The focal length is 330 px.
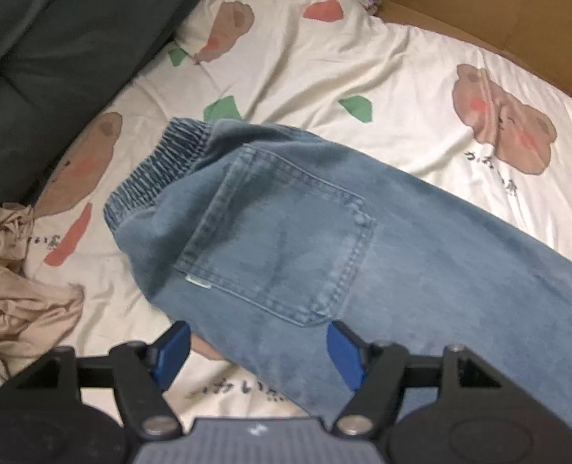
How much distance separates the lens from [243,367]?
0.710ft

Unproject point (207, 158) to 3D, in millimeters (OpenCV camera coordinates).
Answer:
(-70, -68, 291)

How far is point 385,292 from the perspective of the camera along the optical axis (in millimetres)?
241

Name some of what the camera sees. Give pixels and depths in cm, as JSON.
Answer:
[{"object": "cream bear-print sheet", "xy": [351, 69], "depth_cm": 35.3}]

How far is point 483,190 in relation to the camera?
0.281 metres

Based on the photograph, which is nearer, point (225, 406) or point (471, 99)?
point (225, 406)

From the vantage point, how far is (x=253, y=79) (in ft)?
1.184

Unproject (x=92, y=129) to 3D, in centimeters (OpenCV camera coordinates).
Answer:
(-24.2, -13.3, 35.4)

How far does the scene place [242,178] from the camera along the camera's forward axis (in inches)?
11.16

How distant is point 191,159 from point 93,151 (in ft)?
0.501

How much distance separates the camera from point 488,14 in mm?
350

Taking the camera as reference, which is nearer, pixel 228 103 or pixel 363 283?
pixel 363 283

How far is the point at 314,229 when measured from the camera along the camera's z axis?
0.884ft

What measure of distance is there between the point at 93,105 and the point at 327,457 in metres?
0.461

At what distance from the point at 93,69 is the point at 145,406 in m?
0.434

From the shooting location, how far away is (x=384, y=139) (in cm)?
30.8

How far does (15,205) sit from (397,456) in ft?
1.529
